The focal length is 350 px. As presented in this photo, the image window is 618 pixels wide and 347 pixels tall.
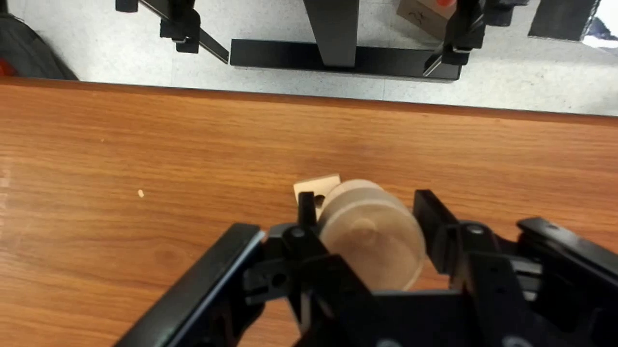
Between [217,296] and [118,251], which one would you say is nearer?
[217,296]

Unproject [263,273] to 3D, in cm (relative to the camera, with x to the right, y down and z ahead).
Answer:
(-1.4, 3.2, 11.2)

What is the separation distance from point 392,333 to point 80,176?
27.8 cm

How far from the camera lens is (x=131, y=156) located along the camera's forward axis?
0.27 meters

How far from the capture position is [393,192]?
24.4 cm

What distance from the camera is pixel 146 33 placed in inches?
41.82

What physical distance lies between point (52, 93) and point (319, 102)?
20.4 centimetres

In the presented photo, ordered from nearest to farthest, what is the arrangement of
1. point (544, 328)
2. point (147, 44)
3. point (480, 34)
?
1. point (544, 328)
2. point (480, 34)
3. point (147, 44)

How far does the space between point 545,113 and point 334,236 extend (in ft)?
0.60

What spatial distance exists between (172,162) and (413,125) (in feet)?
0.57

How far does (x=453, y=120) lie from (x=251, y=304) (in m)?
0.18

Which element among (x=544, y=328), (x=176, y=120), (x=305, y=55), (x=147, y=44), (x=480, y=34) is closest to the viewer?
(x=544, y=328)

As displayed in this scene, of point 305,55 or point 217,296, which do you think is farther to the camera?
point 305,55

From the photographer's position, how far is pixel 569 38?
0.24 m

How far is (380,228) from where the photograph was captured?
0.15 meters

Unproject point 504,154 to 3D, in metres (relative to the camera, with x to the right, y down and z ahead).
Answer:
(0.129, -0.013, 0.234)

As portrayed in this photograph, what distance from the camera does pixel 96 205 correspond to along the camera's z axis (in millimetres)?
271

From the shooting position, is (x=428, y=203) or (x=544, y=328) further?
(x=428, y=203)

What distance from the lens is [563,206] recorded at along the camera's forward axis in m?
0.23

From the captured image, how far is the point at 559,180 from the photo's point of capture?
0.759 feet

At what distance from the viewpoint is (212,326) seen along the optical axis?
0.09m

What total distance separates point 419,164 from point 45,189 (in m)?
0.28

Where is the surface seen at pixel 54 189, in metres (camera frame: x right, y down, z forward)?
(-0.197, 0.012, 0.275)
